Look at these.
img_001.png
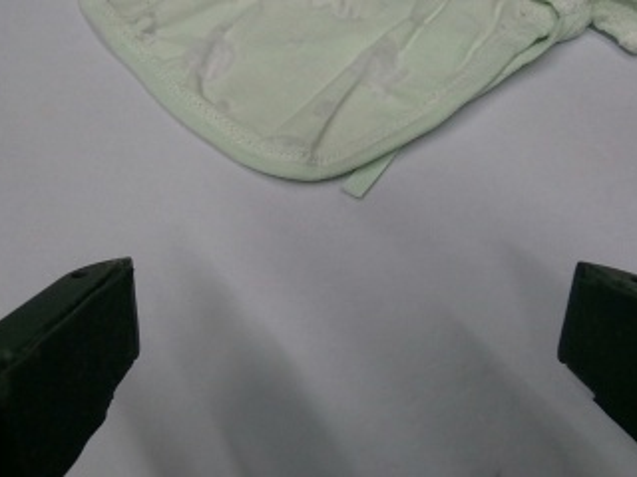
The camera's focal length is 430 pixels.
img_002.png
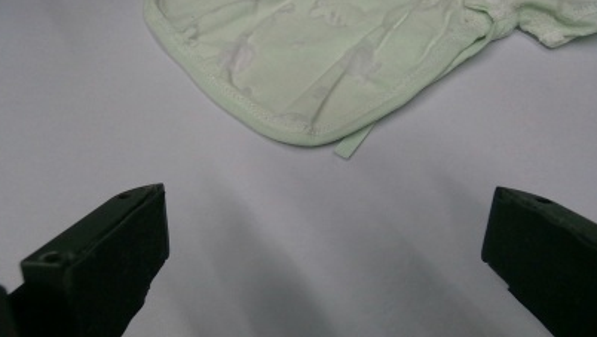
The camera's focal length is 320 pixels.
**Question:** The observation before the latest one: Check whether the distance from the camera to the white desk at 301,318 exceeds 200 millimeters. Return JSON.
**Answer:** {"estimate": false}

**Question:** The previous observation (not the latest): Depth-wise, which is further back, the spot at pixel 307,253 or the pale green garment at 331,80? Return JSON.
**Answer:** {"estimate": "pale green garment at 331,80"}

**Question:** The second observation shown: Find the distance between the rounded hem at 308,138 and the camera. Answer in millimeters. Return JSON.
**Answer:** {"estimate_mm": 144}

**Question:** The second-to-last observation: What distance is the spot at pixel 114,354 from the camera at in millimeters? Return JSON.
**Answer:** {"estimate_mm": 77}

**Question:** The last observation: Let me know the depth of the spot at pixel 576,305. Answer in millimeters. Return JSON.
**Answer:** {"estimate_mm": 63}

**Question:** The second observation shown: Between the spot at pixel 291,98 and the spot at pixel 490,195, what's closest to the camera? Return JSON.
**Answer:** {"estimate": "spot at pixel 490,195"}

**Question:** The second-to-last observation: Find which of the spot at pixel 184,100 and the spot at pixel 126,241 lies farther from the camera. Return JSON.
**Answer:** {"estimate": "spot at pixel 184,100"}

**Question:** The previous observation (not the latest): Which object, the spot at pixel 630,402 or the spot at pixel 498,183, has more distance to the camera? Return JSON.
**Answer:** {"estimate": "spot at pixel 498,183"}

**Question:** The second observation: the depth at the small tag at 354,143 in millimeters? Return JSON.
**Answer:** {"estimate_mm": 144}

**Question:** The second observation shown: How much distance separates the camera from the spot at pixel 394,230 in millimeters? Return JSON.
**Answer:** {"estimate_mm": 125}

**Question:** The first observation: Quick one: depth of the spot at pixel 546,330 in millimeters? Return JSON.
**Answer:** {"estimate_mm": 117}

